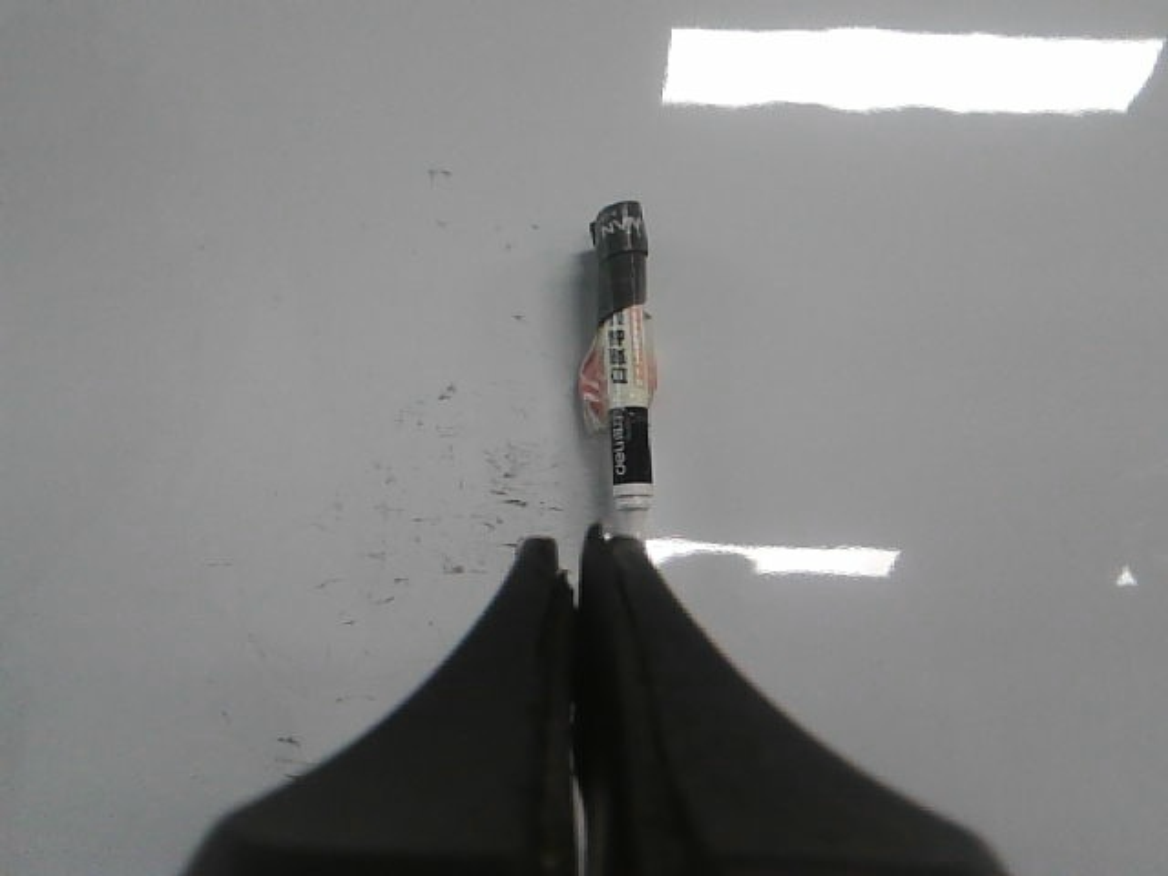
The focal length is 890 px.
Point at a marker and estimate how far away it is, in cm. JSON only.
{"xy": [617, 360], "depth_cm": 32.8}
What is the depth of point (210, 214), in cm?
35.7
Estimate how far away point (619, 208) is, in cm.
33.3
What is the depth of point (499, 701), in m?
0.078
